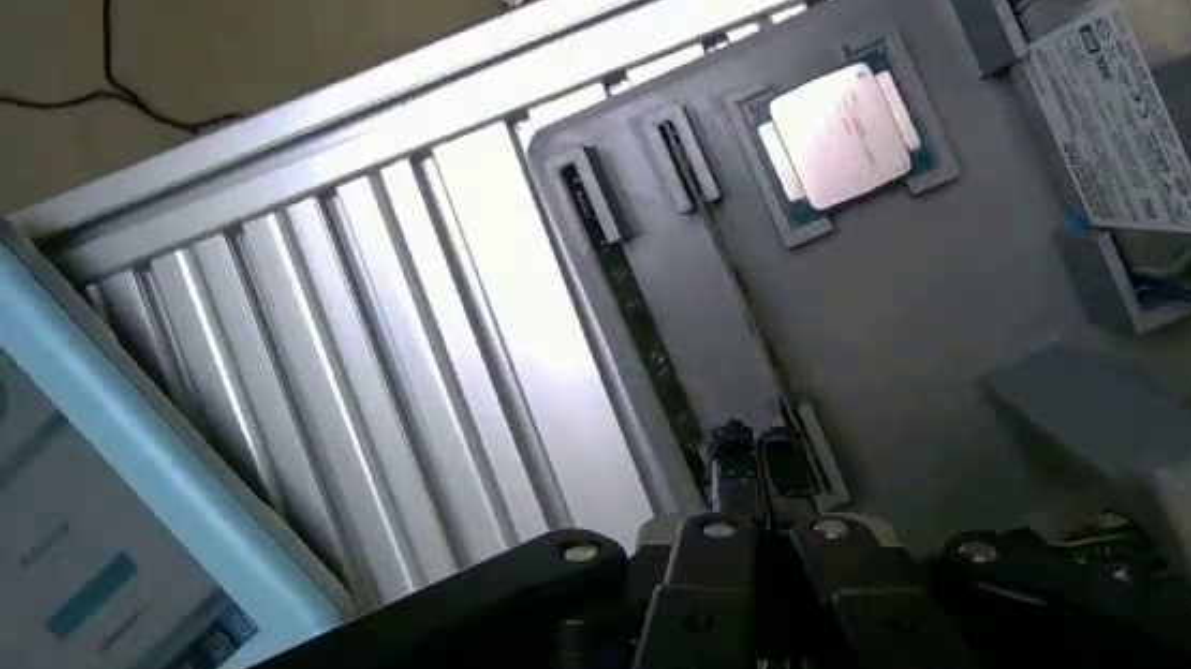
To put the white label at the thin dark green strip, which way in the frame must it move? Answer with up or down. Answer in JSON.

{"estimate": "down"}

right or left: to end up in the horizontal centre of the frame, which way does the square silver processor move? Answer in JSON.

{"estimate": "left"}

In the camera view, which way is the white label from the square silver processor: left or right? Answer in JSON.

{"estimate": "right"}

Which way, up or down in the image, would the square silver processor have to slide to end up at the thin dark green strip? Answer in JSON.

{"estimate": "down"}

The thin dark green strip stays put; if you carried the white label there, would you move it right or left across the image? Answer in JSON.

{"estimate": "left"}

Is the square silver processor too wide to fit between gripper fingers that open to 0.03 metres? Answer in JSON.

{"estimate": true}

